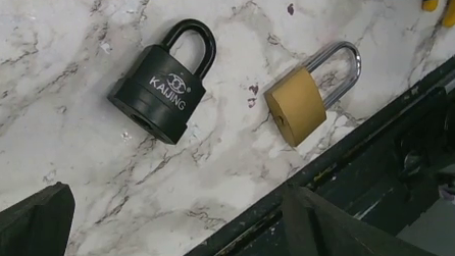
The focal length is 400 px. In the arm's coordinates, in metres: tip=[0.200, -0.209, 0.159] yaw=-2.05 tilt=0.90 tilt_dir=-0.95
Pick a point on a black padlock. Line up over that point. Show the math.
Black padlock: pixel (158, 94)
Spot straight below the gripper: (80, 153)
Error right in the picture ≈ 0.047 m
Error up in the picture ≈ 0.040 m
Picture right, in the arm's axes = (cos(yaw), sin(yaw)) = (cos(-2.05), sin(-2.05)) = (-0.461, -0.887)
Picture up, in the arm's axes = (-sin(yaw), cos(yaw)) = (0.887, -0.461)
Move = error right × picture right + error up × picture up = 0.047 × (-0.461, -0.887) + 0.040 × (0.887, -0.461) = (0.014, -0.060) m
Target = tip + move = (0.200, -0.209) + (0.014, -0.060) = (0.214, -0.269) m
Distance to move = √(0.014² + (-0.060)²) = 0.062 m
Lined up before the move (within 0.02 m)? 0.062 ≥ 0.02, so no
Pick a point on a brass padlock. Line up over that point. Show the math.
Brass padlock: pixel (297, 106)
Spot straight below the gripper: (80, 153)
Error right in the picture ≈ 0.181 m
Error up in the picture ≈ 0.031 m
Picture right, in the arm's axes = (cos(yaw), sin(yaw)) = (cos(-2.05), sin(-2.05)) = (-0.461, -0.887)
Picture up, in the arm's axes = (-sin(yaw), cos(yaw)) = (0.887, -0.461)
Move = error right × picture right + error up × picture up = 0.181 × (-0.461, -0.887) + 0.031 × (0.887, -0.461) = (-0.056, -0.175) m
Target = tip + move = (0.200, -0.209) + (-0.056, -0.175) = (0.144, -0.384) m
Distance to move = √((-0.056)² + (-0.175)²) = 0.184 m
Lined up before the move (within 0.02 m)? 0.184 ≥ 0.02, so no
